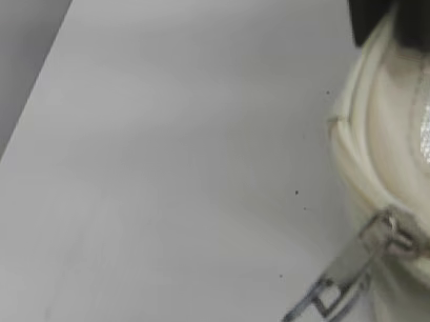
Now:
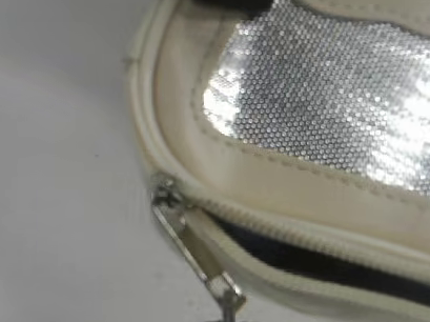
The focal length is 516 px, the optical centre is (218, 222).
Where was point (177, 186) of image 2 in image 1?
[416, 232]
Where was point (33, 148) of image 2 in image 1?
[212, 276]
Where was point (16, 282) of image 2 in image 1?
out of view
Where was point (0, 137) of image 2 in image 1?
[182, 271]
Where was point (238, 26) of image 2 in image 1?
out of view
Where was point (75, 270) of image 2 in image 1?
out of view
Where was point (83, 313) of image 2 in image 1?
out of view
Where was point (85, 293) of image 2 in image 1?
out of view
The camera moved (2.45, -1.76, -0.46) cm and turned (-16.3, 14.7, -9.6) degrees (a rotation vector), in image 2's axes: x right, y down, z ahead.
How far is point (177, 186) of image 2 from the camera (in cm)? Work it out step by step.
In image 1: (416, 232)
Lens distortion: small
Corrected for the turn = (416, 232) rotated by (16.3, -14.7, 9.6) degrees = (286, 107)
Disparity in x = 286 − 177 = 109 px
Pixels from centre = 286 − 218 = 68 px
Depth = (focal length × move right − pixels from centre × move ahead) ÷ disparity = (516 × 2.45 − 68 × (-0.46)) ÷ 109 = (1264.2 − (-31.28)) ÷ 109 = 1295.48 ÷ 109 = 11.9 cm
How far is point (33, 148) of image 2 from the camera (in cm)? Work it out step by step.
In image 1: (212, 276)
Lens distortion: small
Corrected for the turn = (212, 276) rotated by (16.3, -14.7, 9.6) degrees = (78, 114)
Disparity in x = 78 − 33 = 45 px
Pixels from centre = 78 − 218 = -140 px
Depth = (focal length × move right − pixels from centre × move ahead) ÷ disparity = (516 × 2.45 − (-140) × (-0.46)) ÷ 45 = (1264.2 − 64.4) ÷ 45 = 1199.8 ÷ 45 = 26.7 cm
